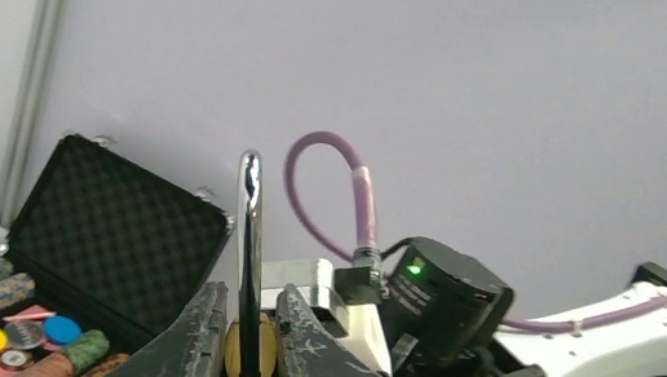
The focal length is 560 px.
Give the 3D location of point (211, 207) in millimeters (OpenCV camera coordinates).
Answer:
(-170, 26, 753)

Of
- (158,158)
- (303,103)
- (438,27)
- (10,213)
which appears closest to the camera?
(438,27)

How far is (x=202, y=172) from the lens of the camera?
82.8 centimetres

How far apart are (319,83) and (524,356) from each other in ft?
1.595

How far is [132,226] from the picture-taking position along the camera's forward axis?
75.8 cm

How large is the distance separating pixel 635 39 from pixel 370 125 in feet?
1.036

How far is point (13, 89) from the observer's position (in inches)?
32.05

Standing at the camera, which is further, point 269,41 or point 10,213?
point 10,213

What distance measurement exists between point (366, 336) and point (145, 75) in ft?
2.238

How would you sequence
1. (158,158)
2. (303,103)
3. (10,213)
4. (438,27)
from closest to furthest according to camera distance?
(438,27), (303,103), (158,158), (10,213)

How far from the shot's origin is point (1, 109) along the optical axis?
80.5 centimetres

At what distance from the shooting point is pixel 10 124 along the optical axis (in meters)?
0.838

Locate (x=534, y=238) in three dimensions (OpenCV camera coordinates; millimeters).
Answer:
(258, 66, 761)

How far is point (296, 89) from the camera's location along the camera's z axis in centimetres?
78.0

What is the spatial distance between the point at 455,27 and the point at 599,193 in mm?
272

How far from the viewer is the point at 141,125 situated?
831 millimetres

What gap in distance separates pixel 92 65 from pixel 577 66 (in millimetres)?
669

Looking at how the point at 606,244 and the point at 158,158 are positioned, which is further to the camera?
the point at 158,158

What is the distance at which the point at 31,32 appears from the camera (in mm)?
804

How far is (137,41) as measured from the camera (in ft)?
2.651

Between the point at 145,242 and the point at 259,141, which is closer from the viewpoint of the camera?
the point at 145,242

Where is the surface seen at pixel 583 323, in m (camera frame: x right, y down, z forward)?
(0.179, 0.098, 0.422)

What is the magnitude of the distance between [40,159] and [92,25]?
0.794ft
